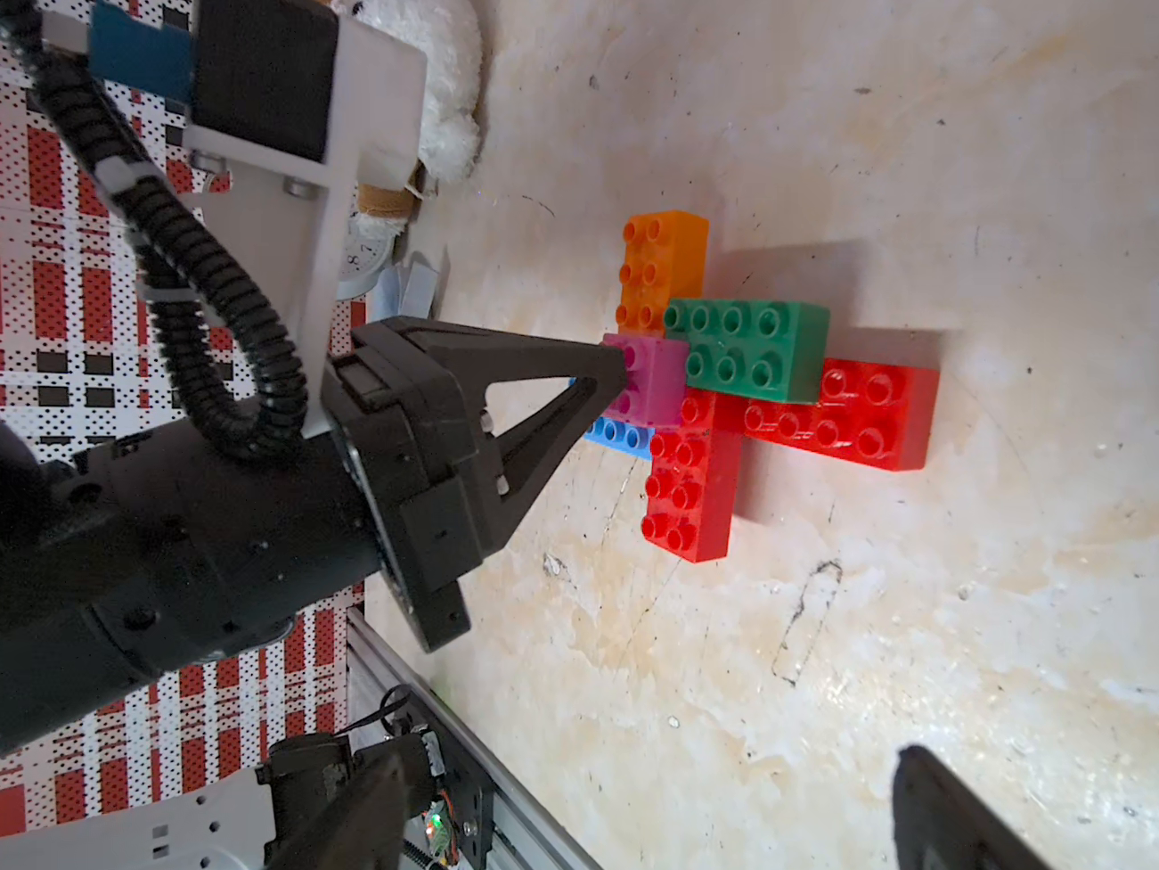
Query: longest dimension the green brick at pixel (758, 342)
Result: approximately 49 millimetres
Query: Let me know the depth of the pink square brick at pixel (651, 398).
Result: approximately 226 millimetres
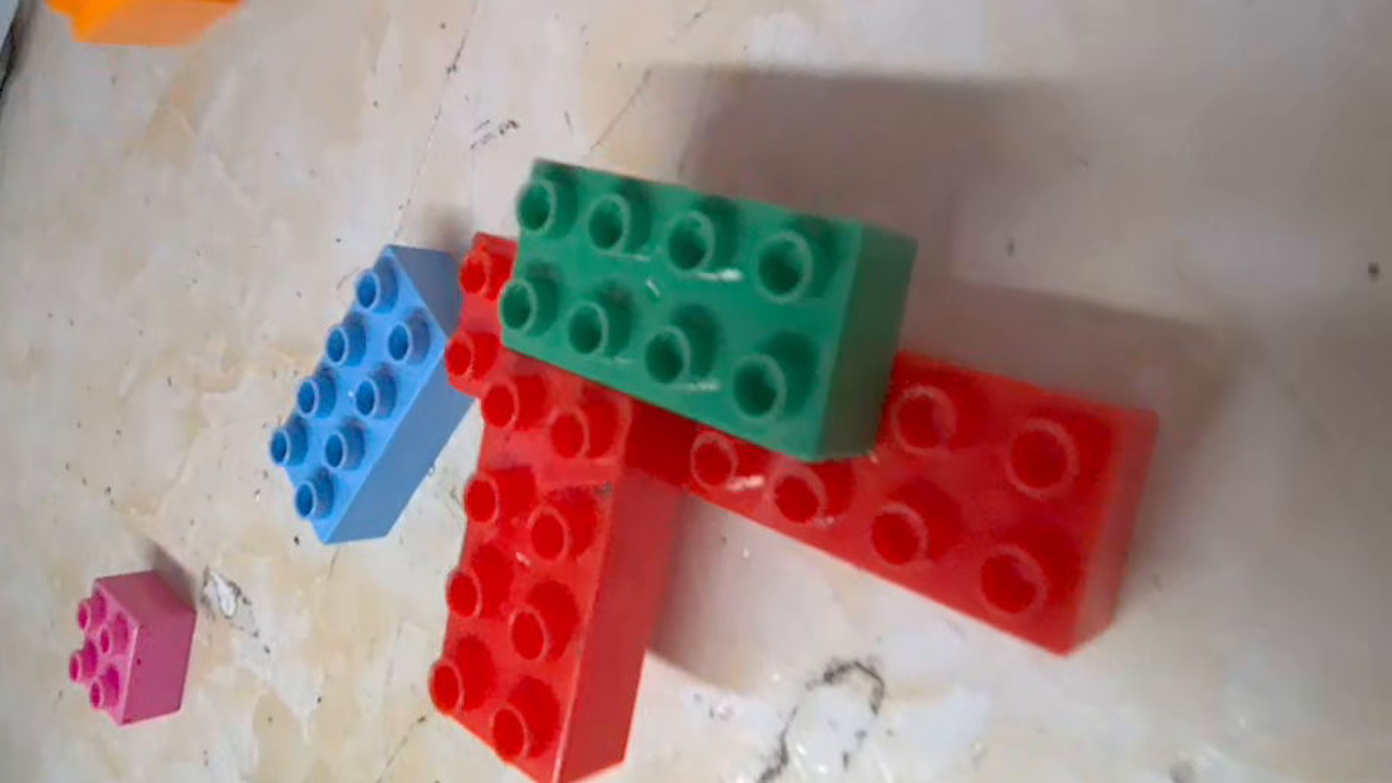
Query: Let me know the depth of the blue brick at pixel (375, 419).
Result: approximately 229 millimetres
